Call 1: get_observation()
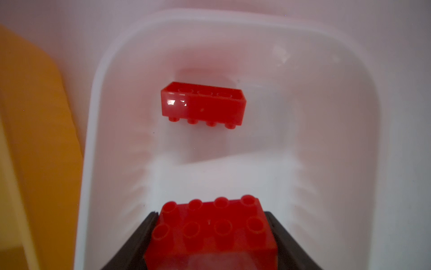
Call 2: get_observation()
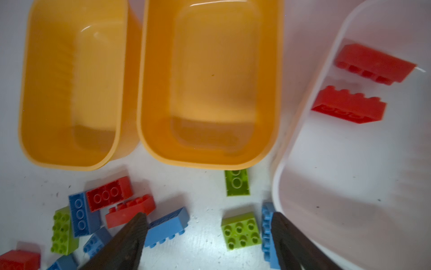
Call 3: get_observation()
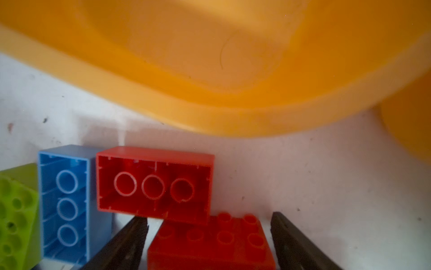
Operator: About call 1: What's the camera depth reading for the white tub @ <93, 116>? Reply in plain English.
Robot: 8.4cm.
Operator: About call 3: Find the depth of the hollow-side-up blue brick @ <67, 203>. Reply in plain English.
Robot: 9.4cm.
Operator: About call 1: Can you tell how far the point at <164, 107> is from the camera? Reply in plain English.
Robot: It's roughly 11.6cm from the lens.
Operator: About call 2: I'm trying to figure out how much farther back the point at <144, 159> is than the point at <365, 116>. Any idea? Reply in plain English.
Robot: 8.0cm, approximately.
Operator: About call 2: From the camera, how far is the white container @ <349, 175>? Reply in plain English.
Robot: Roughly 19.7cm.
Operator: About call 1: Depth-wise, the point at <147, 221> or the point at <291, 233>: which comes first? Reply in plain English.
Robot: That would be the point at <147, 221>.
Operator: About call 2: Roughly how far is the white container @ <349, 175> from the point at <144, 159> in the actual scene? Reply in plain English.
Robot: Around 29.6cm, point to point.
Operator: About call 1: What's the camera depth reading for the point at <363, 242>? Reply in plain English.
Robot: Estimated at 8.2cm.
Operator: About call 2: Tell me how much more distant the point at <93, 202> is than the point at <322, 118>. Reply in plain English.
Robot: It's 4.3cm farther away.
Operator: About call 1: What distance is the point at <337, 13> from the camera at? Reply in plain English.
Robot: 14.4cm or so.
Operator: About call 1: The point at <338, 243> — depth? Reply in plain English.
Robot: Looks like 9.3cm.
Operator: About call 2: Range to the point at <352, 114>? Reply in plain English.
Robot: Looks like 18.1cm.
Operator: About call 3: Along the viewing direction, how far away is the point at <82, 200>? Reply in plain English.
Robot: 9.3cm from the camera.
